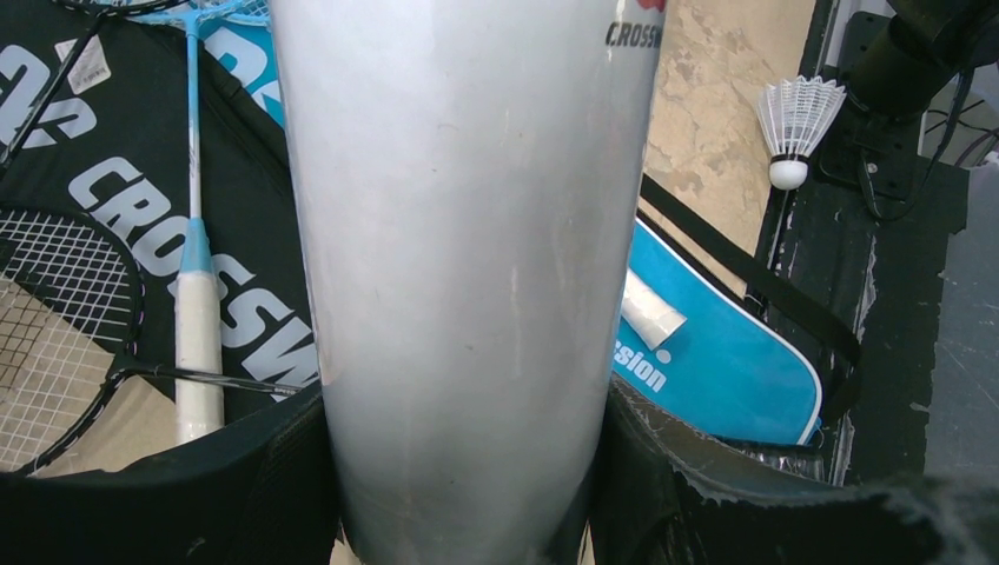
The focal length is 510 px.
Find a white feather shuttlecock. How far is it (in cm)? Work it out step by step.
Location: (799, 105)
Opposite edges: (758, 111), (819, 141)
Apparent size = √((819 − 758)² + (141 − 111)²) = 68 px
True size ≈ 5.2 cm
Depth = focal length × true size ÷ apparent size = 510 × 5.2 ÷ 68 = 39.0 cm
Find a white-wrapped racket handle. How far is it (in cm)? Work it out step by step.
Location: (654, 318)
Opposite edges: (631, 325), (657, 295)
Apparent size = √((657 − 631)² + (325 − 295)²) = 40 px
True size ≈ 2.6 cm
Depth = focal length × true size ÷ apparent size = 510 × 2.6 ÷ 40 = 33.1 cm
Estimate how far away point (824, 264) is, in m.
0.372
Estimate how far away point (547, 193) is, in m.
0.067
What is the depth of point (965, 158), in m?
0.403
